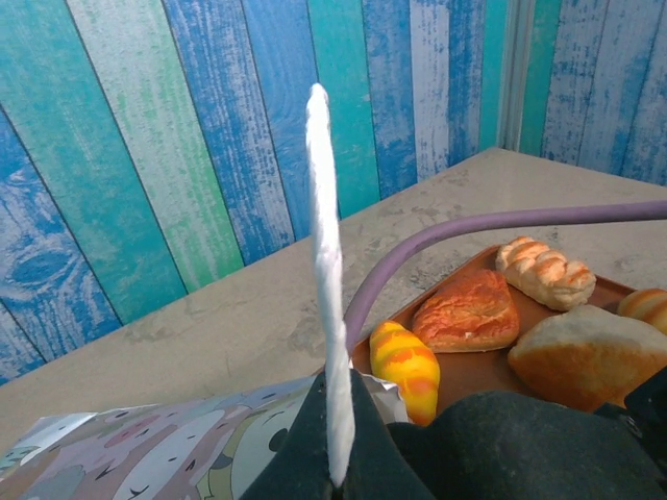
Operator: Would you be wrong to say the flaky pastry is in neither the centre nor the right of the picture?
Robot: yes
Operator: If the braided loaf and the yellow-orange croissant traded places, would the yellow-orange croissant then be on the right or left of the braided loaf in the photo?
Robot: right
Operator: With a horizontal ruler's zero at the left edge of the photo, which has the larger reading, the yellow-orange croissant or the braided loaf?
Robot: the braided loaf
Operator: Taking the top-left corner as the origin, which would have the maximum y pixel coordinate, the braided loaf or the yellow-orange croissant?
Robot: the yellow-orange croissant
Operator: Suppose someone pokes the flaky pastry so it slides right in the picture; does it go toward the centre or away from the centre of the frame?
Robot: away from the centre
